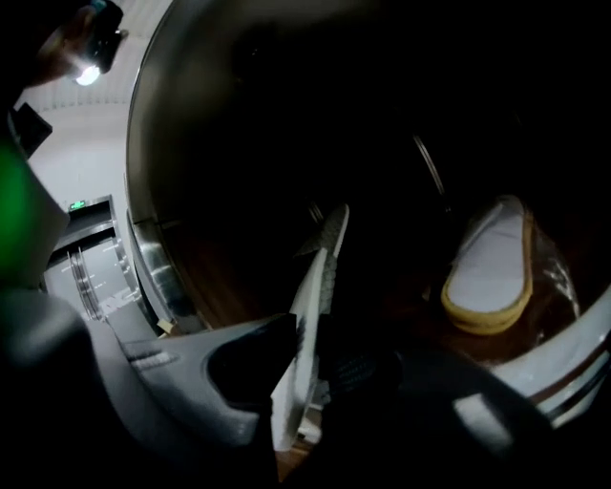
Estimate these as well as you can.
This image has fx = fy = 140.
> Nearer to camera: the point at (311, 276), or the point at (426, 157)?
The point at (311, 276).
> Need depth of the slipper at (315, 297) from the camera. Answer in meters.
About 0.104 metres.
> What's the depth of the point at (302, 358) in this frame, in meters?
About 0.086 metres.
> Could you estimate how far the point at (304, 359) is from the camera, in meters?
About 0.086 metres.
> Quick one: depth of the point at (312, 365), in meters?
About 0.084 metres.
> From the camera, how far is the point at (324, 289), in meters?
About 0.110 metres.
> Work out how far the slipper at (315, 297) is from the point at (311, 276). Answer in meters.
About 0.017 metres.
